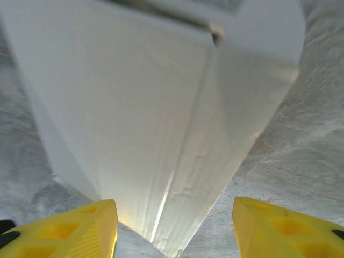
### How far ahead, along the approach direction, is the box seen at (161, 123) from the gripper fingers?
6.7 centimeters

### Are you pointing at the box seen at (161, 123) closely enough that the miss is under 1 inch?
yes

